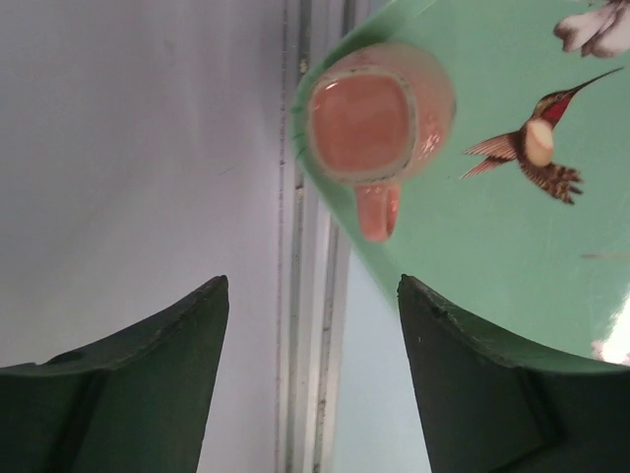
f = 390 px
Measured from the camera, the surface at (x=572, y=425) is 2 inches away.
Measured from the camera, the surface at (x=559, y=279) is 9 inches away.
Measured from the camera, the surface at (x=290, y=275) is 12 inches away.
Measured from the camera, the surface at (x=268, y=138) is 10 inches away.
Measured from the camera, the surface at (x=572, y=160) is 8 inches away.
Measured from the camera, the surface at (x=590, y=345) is 9 inches away.
